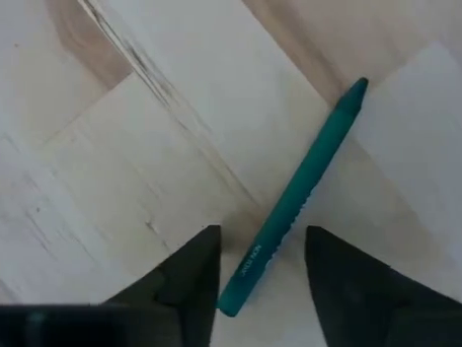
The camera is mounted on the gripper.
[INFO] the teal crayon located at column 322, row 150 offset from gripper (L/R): right 1.6 cm
